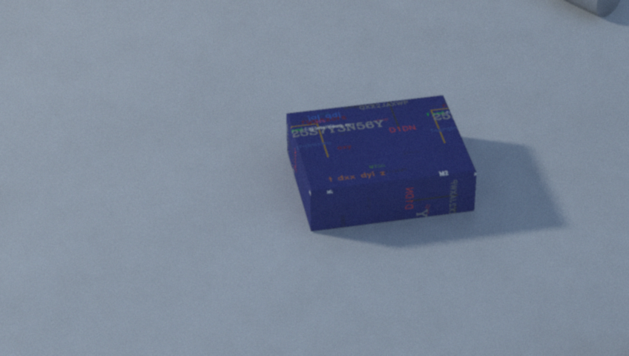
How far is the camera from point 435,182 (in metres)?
0.89

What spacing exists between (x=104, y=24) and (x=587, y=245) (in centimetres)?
33.8

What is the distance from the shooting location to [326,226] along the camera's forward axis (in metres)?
0.90

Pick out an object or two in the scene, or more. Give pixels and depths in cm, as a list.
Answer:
- box (380, 162): 89.8 cm

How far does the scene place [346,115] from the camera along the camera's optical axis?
93.2 cm

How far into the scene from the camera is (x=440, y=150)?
35.67 inches

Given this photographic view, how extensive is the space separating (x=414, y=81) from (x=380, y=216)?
132mm

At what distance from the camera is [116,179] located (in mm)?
933

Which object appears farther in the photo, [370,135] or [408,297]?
[370,135]

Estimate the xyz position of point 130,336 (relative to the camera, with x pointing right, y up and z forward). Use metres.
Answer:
(-0.088, -0.076, 0.836)

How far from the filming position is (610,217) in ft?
2.97

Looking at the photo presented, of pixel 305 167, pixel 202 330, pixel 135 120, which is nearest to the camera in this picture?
pixel 202 330

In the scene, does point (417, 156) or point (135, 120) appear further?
point (135, 120)

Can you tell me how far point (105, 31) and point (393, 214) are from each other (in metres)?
0.25

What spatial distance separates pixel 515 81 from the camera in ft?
3.29

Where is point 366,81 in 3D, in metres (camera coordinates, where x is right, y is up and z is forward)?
(0.030, 0.055, 1.004)

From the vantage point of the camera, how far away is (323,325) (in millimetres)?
841

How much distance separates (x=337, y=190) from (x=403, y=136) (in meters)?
0.06
